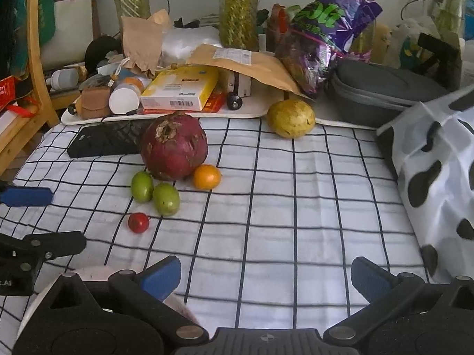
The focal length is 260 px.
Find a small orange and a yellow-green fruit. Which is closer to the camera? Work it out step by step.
Small orange: pixel (207, 176), depth: about 27.2 cm
Yellow-green fruit: pixel (291, 118), depth: about 31.8 cm
Compare the depths: 27.2 < 31.8
Answer: small orange
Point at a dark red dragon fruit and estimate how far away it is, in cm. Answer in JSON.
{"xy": [173, 150], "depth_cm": 24.8}
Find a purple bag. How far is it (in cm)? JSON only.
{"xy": [325, 30], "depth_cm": 33.1}
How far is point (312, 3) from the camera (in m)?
0.361
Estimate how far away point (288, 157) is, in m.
0.326
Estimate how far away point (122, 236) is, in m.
0.241
